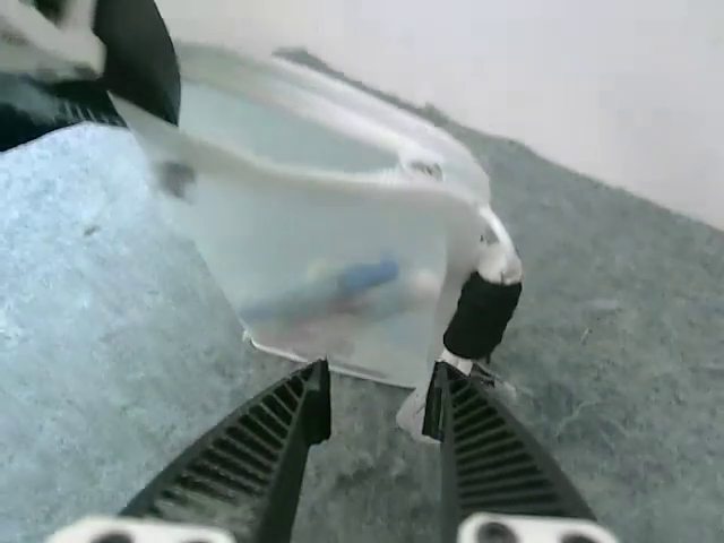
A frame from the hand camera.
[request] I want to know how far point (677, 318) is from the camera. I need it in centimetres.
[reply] 33.3 cm
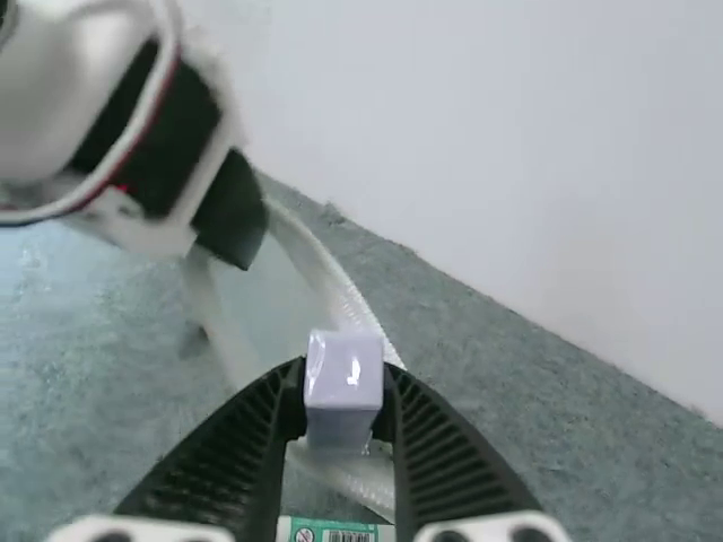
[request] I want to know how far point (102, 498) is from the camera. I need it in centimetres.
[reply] 27.8 cm
